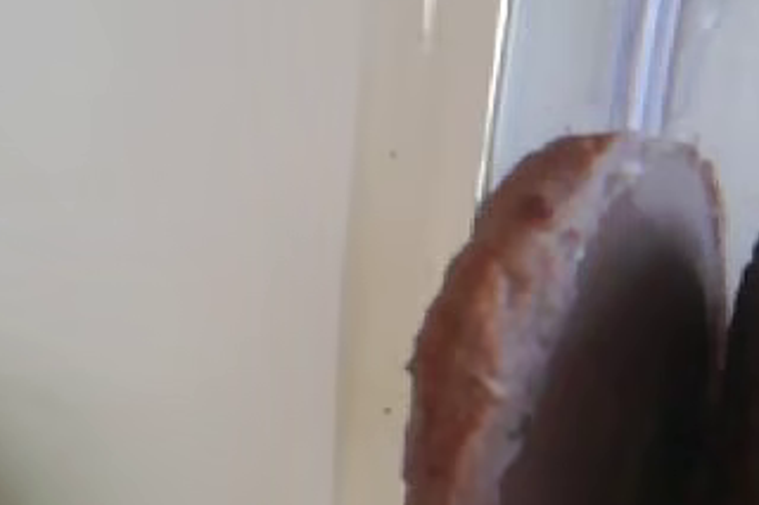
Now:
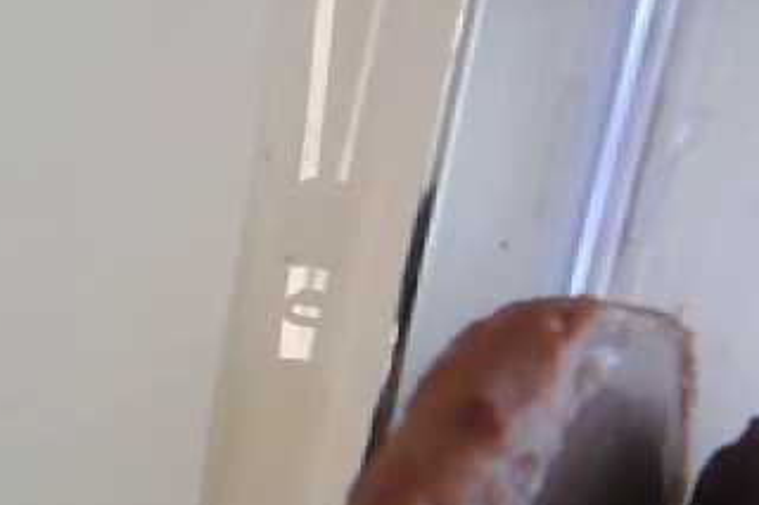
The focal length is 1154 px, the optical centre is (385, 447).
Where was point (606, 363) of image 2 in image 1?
[631, 172]
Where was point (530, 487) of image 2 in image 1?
[575, 255]
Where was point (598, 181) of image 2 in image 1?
[641, 66]
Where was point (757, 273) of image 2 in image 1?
out of view
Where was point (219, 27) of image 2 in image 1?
out of view
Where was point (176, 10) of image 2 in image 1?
out of view
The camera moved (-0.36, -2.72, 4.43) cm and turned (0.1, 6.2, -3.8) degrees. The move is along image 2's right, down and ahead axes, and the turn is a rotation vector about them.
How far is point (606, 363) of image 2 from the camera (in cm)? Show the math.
Same point in image 1: (631, 172)
Lens distortion: small
Without the rotation = (631, 172) rotated by (-0.1, -6.2, 3.8) degrees = (520, 191)
Parallax in y = 191 - 363 = -172 px
Pixels from centre = 191 - 447 = -256 px
Depth = (focal length · move down - pixels from centre · move ahead) / parallax = (1154 · (-2.72) - (-256) · 4.43) / (-172) = (-3138.88 - (-1134.08)) / (-172) = -2004.8 / (-172) = 11.7 cm
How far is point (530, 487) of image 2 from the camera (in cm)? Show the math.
Same point in image 1: (575, 255)
Lens distortion: small
Without the rotation = (575, 255) rotated by (-0.1, -6.2, 3.8) degrees = (461, 268)
Parallax in y = 268 - 487 = -219 px
Pixels from centre = 268 - 447 = -179 px
Depth = (focal length · move down - pixels from centre · move ahead) / parallax = (1154 · (-2.72) - (-179) · 4.43) / (-219) = (-3138.88 - (-792.97)) / (-219) = -2345.91 / (-219) = 10.7 cm
